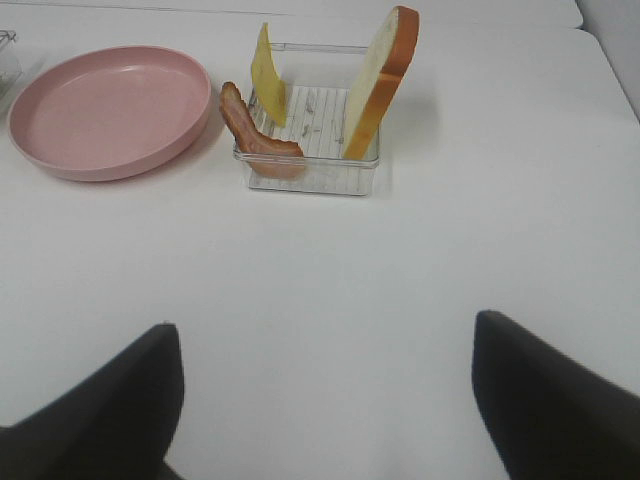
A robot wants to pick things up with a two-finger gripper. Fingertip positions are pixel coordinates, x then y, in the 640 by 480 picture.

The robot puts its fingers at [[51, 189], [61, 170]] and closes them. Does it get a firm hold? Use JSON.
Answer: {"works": true}

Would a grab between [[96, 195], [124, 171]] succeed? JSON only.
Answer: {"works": false, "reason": "slips"}

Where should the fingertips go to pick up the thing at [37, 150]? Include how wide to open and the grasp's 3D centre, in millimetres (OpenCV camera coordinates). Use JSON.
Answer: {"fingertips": [[38, 199], [64, 159]], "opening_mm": 54, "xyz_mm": [-257, -41, 484]}

